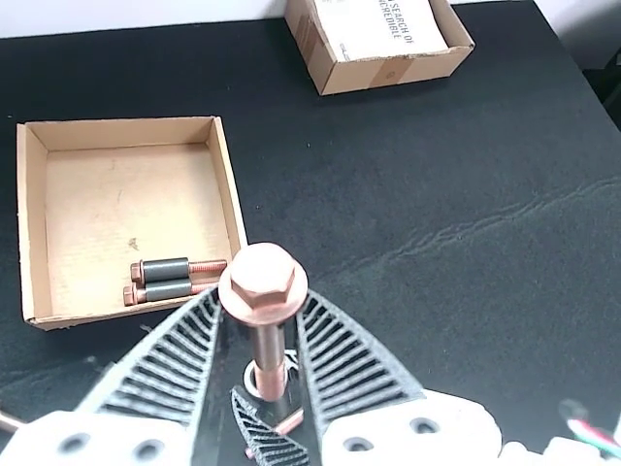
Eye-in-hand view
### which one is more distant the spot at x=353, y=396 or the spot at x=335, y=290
The spot at x=335, y=290 is the more distant one.

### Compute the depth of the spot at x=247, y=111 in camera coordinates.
About 50.5 centimetres from the camera.

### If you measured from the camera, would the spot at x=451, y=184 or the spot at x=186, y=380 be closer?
The nearer one is the spot at x=186, y=380.

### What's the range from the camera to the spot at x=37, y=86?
Looks like 45.4 centimetres.

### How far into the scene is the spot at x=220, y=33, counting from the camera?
Around 54.8 centimetres.

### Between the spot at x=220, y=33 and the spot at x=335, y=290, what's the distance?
That's roughly 34.8 centimetres.

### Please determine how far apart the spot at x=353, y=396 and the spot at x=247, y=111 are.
Best guess: 45.4 centimetres.

